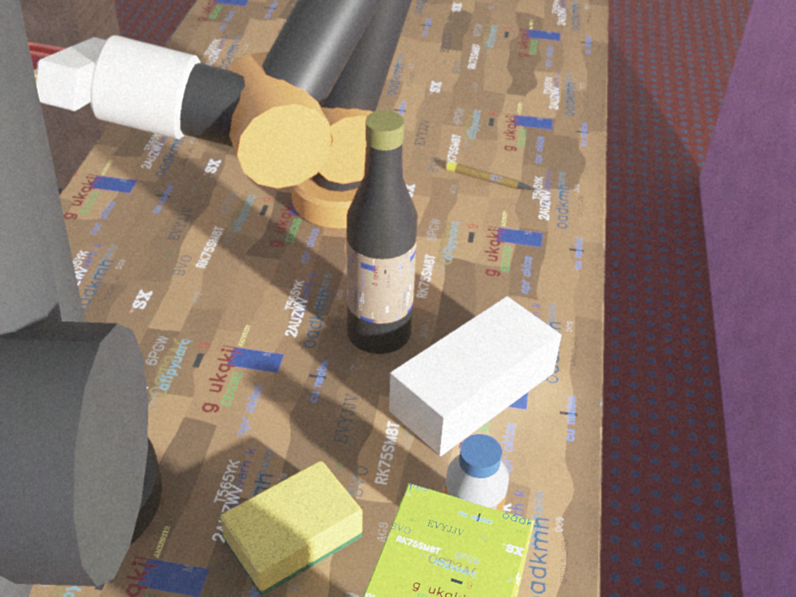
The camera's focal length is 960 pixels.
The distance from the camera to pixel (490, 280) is 0.956 m.
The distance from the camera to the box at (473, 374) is 0.795 m.
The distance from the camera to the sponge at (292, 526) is 0.701 m.
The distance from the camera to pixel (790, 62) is 1.682 m.
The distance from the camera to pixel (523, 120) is 1.168 m.
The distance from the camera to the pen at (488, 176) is 1.068 m.
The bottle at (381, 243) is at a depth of 0.786 m.
